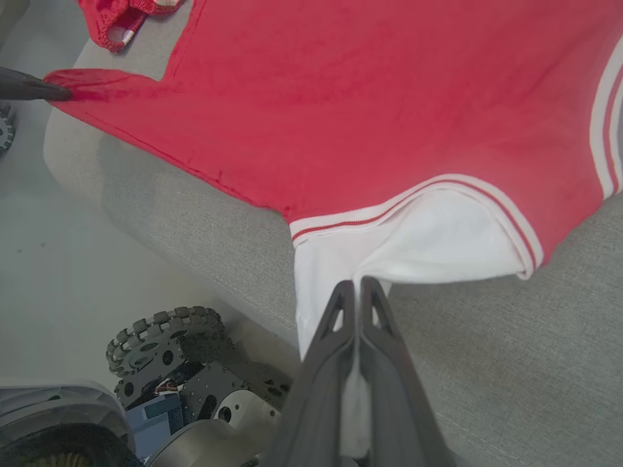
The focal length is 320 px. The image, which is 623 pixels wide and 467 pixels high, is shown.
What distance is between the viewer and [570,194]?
161mm

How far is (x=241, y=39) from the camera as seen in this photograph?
32.8cm

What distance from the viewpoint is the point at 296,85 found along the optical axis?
0.288 meters

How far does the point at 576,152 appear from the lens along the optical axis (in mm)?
167

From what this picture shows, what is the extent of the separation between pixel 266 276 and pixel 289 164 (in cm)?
9.5

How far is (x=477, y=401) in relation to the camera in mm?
183

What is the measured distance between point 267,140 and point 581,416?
11.41 inches

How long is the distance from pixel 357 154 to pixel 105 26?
400 millimetres

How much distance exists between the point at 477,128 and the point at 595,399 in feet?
0.584

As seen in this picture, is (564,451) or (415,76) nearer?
(564,451)

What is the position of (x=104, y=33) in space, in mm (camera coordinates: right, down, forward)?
(-256, -249, 442)

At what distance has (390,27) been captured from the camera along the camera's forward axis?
252 millimetres

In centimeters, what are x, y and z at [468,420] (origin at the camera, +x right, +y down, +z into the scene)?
(9.8, 11.8, 18.3)

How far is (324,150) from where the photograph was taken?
0.255 metres

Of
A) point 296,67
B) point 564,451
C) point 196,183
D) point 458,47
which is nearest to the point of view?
point 564,451

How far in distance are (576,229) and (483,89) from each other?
0.109m

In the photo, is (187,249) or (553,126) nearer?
(553,126)

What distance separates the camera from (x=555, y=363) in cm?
16.8

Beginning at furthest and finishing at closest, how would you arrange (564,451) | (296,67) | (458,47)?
(296,67) → (458,47) → (564,451)

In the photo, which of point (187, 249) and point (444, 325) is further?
point (187, 249)

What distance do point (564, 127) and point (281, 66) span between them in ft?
0.752

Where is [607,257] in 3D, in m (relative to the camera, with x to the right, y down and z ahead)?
(0.175, 0.013, 0.168)

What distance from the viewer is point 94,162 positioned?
44.3 cm
